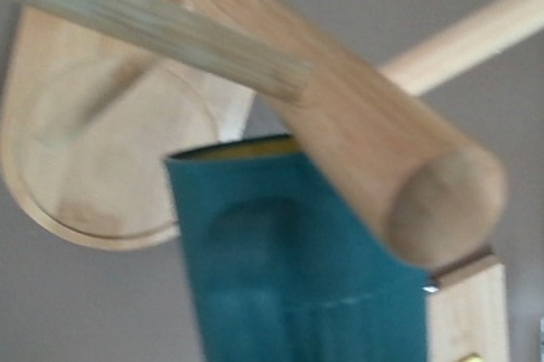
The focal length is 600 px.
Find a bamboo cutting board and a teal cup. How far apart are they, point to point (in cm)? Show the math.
Bamboo cutting board: pixel (94, 111), depth ≈ 34.7 cm
Teal cup: pixel (311, 314), depth ≈ 14.9 cm
Difference across the image ≈ 15.9 cm
Depth difference = 34.7 - 14.9 = 19.8 cm
Straight-line distance = √(difference across the image² + depth difference²) = √(15.9² + 19.8²) = 25.4 cm
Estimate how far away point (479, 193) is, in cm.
10.4
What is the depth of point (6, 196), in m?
0.367
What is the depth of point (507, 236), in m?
0.544
